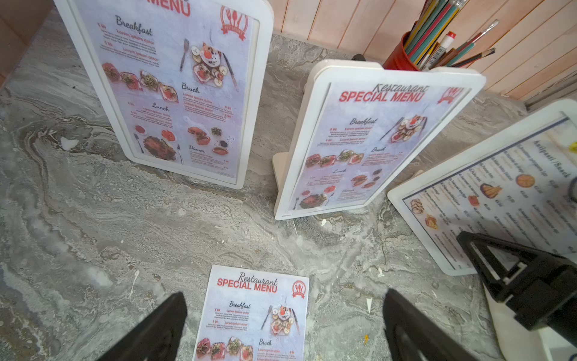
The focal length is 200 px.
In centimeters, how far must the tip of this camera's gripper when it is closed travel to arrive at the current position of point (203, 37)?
18.3

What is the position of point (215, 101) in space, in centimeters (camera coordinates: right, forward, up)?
(-6.8, 20.1, 7.7)

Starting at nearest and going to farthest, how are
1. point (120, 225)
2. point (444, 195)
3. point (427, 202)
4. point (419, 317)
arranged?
point (419, 317)
point (120, 225)
point (444, 195)
point (427, 202)

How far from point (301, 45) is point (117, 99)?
36.0 centimetres

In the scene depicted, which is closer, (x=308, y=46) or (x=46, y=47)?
(x=46, y=47)

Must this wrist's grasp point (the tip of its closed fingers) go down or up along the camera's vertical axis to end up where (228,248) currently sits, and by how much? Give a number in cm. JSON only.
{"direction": "down", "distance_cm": 3.4}

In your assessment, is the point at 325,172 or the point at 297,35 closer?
the point at 325,172

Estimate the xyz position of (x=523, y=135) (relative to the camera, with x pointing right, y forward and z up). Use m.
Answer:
(0.268, 0.225, 0.051)

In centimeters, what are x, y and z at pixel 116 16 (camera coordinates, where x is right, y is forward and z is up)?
(-12.9, 15.6, 12.2)

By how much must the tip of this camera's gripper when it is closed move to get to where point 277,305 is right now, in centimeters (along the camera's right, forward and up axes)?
(-0.8, 17.9, -10.3)

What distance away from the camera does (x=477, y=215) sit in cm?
28.0

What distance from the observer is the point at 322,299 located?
29.0 cm

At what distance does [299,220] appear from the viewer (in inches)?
12.52

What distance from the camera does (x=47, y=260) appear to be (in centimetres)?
23.6

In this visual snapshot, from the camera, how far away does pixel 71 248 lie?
0.24 meters

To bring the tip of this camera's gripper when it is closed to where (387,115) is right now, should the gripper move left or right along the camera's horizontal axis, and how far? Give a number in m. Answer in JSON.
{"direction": "right", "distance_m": 0.094}

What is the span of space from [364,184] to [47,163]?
425 mm

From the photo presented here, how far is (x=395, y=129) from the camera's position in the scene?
0.662 ft

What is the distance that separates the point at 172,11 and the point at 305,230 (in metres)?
0.28

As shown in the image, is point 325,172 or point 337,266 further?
point 337,266

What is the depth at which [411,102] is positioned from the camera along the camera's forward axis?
17.7 cm

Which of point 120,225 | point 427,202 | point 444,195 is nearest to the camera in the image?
point 120,225

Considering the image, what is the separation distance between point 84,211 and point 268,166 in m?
0.25

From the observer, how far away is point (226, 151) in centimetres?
25.1

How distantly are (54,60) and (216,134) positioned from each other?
0.31 m

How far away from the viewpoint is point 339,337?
280mm

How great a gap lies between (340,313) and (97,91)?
0.39m
